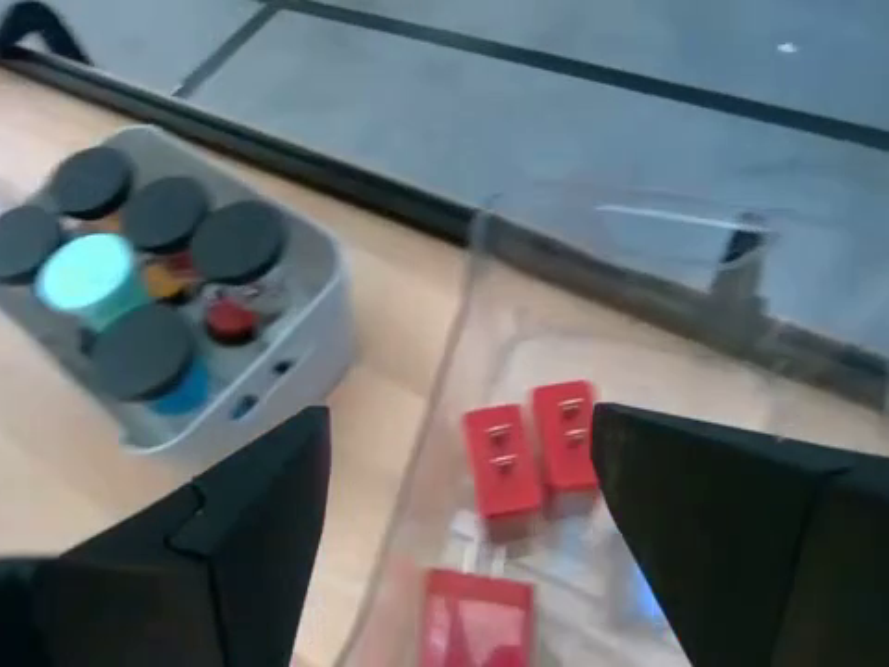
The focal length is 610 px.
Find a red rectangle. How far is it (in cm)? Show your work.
Position in the image: (560, 401)
Edges: (562, 383), (568, 490)
Apparent span = sqrt((568 - 562)^2 + (490 - 383)^2) = 107 px
Actual span ≈ 4.7 cm
Distance from the camera = focal length * actual span / apparent span = 610 * 4.7 / 107 = 26.8 cm
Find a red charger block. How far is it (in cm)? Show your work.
Position in the image: (478, 608)
Edges: (423, 617), (534, 617)
Apparent span = 534 - 423 = 111 px
Actual span ≈ 4.7 cm
Distance from the camera = focal length * actual span / apparent span = 610 * 4.7 / 111 = 25.8 cm
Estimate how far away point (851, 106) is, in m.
1.535
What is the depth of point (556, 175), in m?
1.540
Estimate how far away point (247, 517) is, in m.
0.067
